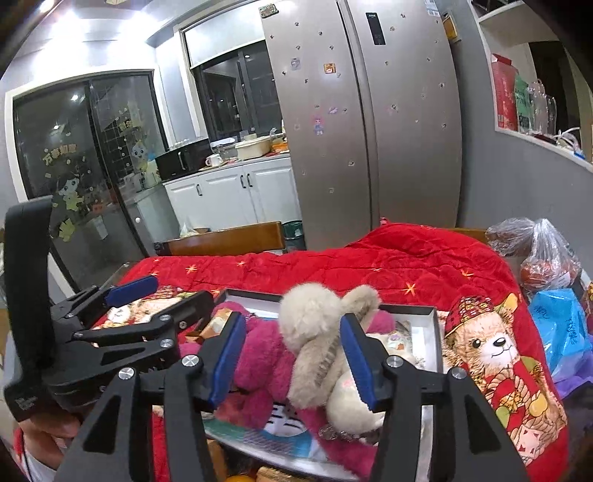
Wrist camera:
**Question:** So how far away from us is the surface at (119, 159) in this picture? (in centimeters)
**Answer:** 136.3 cm

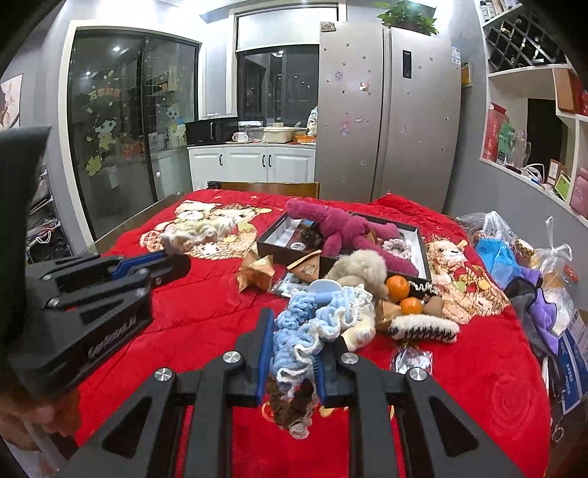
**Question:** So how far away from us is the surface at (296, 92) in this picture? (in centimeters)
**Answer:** 180.5 cm

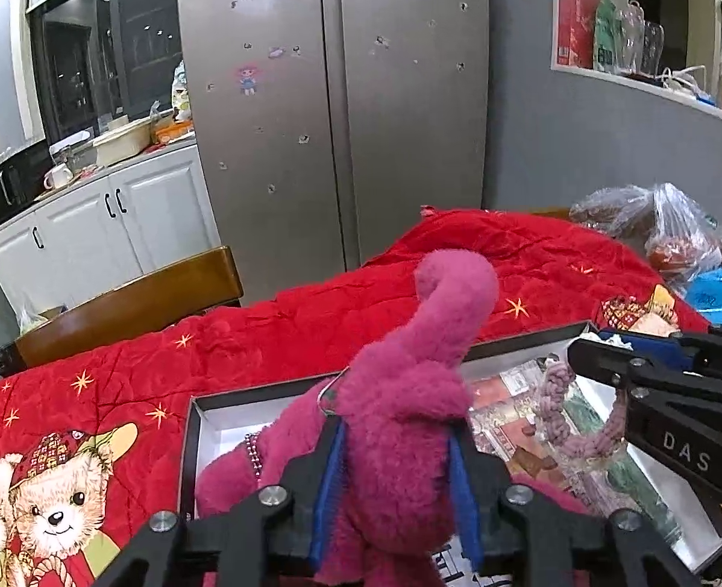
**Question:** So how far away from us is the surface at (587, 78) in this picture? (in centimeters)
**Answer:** 66.8 cm

